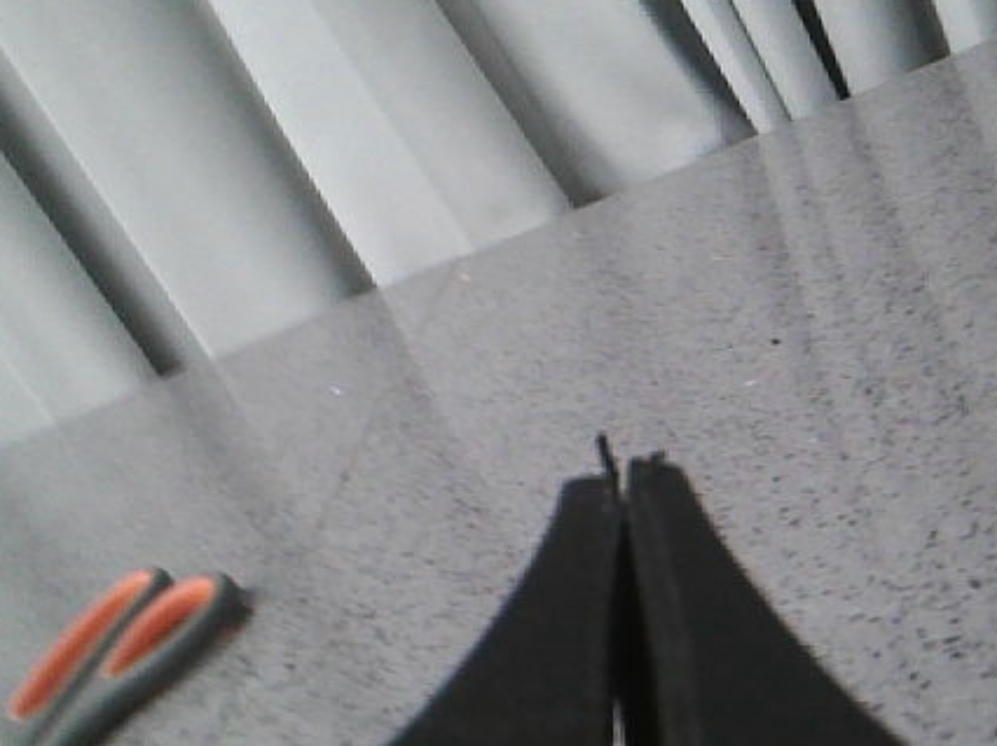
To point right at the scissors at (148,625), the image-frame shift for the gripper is down.
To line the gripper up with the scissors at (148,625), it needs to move 156 millimeters to the left.
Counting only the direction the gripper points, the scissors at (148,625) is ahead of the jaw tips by 217 millimeters.
